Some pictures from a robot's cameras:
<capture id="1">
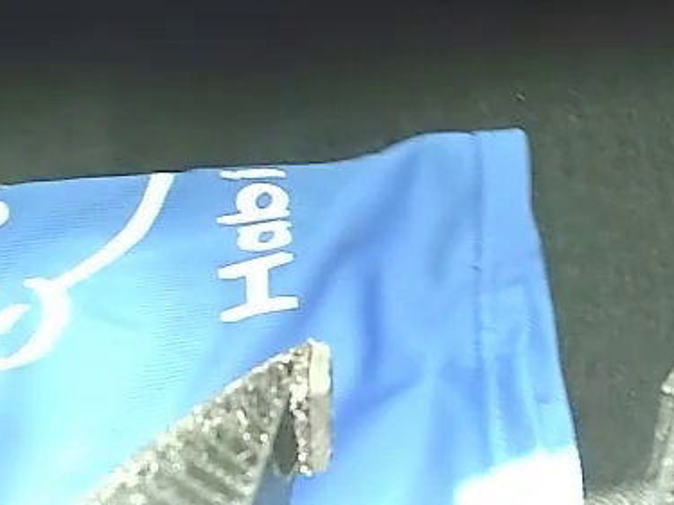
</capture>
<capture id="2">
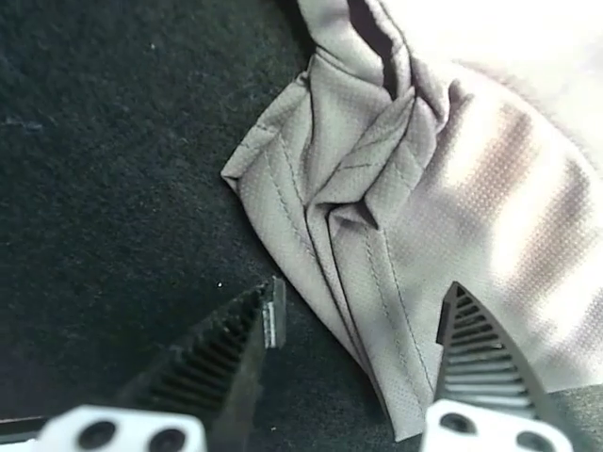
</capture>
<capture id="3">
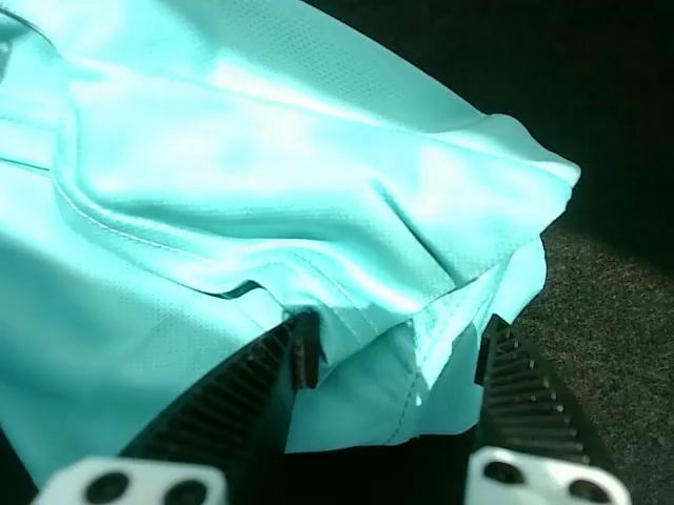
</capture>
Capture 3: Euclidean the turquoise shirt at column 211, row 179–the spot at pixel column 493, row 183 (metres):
0.08
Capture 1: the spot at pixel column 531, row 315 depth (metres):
0.28
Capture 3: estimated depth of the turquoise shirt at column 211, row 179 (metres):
0.14
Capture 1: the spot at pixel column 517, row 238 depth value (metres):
0.28
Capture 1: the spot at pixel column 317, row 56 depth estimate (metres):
0.30
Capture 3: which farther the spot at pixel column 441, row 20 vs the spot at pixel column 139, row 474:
spot at pixel column 441, row 20
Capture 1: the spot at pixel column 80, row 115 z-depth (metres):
0.28
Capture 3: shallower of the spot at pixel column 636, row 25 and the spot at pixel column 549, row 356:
spot at pixel column 636, row 25
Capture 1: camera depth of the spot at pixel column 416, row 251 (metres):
0.27
